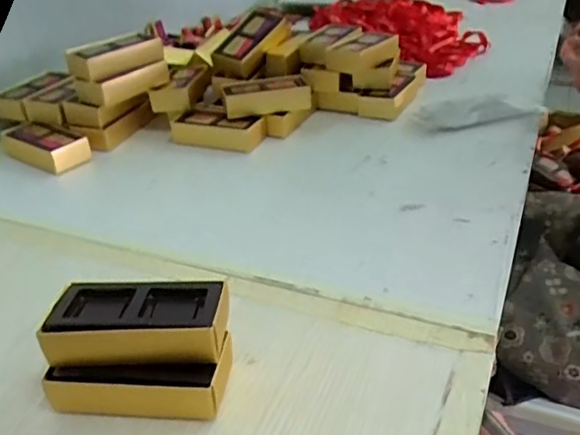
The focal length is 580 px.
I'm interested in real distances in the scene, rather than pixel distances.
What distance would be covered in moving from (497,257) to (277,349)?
24.6cm

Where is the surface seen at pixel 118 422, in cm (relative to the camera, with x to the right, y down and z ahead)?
(-11.6, 13.9, 39.5)

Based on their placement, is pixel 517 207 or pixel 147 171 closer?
pixel 517 207

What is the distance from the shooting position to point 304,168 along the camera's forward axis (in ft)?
2.370

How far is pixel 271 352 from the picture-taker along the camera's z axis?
443 millimetres

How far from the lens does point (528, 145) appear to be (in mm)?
727

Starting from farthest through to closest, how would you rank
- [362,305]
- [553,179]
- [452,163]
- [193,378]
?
[553,179]
[452,163]
[362,305]
[193,378]

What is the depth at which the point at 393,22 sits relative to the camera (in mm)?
1090

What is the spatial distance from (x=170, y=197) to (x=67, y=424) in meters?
0.377

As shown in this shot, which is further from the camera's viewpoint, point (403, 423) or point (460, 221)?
point (460, 221)

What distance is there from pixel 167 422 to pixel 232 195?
0.376 meters

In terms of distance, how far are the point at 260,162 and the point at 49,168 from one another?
26.2 centimetres

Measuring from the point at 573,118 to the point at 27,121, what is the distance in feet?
4.343

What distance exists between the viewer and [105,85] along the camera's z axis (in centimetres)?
73.6

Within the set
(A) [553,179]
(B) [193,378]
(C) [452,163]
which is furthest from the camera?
(A) [553,179]

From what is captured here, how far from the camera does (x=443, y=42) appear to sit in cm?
107.6

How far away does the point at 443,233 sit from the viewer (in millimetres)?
594

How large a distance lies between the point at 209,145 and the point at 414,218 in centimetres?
29.7

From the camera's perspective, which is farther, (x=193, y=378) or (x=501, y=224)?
(x=501, y=224)

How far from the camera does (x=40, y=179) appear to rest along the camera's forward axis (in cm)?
73.3

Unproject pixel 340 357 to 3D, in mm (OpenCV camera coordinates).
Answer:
(37, 104, 432)

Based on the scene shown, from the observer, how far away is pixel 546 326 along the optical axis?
0.751m

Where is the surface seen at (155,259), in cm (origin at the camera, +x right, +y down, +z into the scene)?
(-12.7, 3.9, 55.1)
